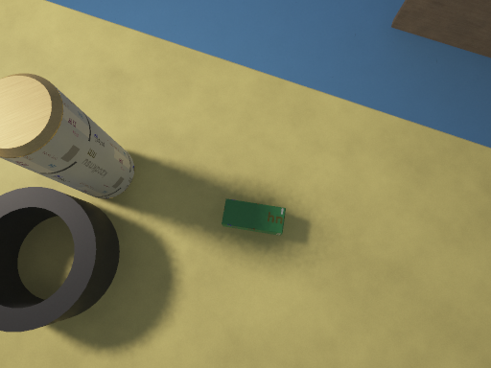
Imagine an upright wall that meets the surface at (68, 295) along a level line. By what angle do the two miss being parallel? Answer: 90°.
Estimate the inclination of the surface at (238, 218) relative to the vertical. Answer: 90°.
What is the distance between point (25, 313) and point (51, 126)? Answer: 0.150 meters.
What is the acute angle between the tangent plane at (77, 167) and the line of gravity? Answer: 0°.
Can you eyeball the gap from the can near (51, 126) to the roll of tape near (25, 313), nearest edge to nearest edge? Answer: 0.006 meters.
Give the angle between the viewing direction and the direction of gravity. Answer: 13°.
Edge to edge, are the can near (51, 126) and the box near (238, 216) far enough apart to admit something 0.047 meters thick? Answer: Yes.
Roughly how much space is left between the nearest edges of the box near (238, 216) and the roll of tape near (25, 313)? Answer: 0.097 meters.
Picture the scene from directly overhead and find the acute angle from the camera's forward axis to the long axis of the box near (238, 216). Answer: 79°.
